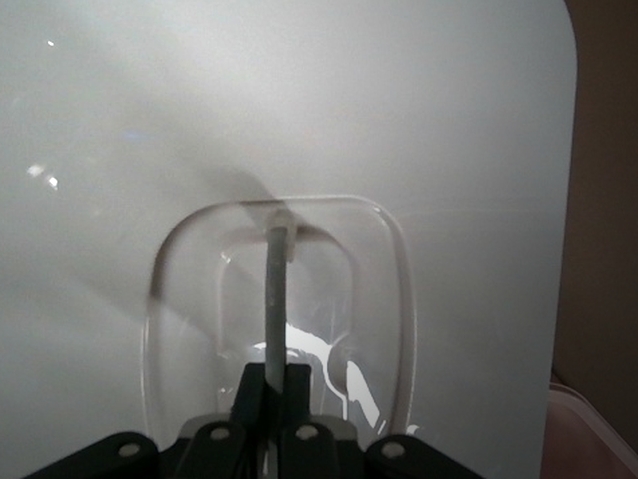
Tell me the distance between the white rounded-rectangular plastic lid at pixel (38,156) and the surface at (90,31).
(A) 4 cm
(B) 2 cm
A
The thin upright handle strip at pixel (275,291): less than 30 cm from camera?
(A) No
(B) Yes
B
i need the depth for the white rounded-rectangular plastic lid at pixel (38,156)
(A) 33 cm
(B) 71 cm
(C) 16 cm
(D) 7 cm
C
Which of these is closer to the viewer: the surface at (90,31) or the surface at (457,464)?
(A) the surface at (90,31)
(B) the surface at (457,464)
B
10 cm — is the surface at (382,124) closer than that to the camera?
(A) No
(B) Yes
A
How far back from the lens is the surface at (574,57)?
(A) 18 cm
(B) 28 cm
A
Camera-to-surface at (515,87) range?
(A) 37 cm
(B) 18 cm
B
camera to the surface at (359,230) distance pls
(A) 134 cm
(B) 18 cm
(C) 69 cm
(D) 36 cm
B
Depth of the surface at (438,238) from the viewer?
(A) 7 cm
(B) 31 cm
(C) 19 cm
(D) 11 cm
C
